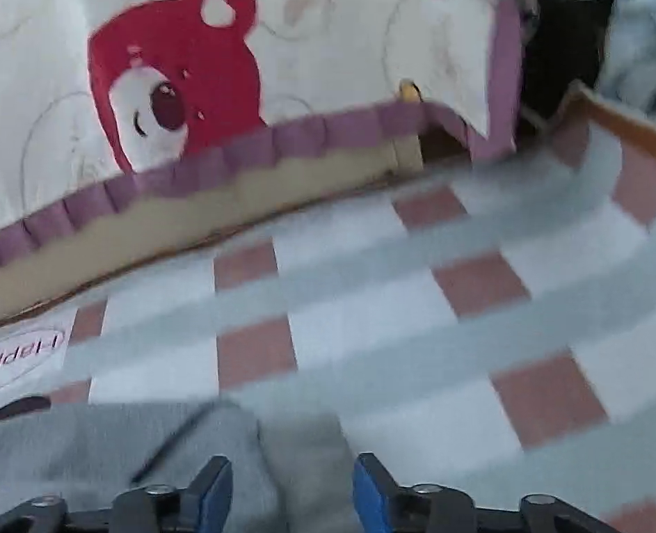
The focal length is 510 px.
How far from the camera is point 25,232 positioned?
21.83 inches

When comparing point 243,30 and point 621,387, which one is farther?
point 243,30

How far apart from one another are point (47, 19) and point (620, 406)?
0.599 meters

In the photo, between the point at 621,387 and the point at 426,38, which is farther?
the point at 426,38

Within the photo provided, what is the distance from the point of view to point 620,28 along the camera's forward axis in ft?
1.201

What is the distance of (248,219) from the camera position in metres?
0.609

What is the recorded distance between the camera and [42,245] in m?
0.569

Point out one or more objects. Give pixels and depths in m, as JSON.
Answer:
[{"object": "cream quilt", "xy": [33, 76], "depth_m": 0.455}, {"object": "bed", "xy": [229, 223], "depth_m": 0.607}]

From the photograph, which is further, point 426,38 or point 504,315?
point 426,38

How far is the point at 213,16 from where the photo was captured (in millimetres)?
460

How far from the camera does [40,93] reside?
467 millimetres

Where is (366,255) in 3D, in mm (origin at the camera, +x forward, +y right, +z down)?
(503, 38, -11)

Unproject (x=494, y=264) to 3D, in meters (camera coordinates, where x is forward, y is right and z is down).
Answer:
(0.452, 0.150, -0.005)

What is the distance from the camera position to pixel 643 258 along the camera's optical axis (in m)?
0.381

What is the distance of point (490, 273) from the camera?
44.4 cm

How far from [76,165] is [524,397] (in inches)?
19.68

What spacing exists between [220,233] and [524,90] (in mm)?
388

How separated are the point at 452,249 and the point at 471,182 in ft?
0.380
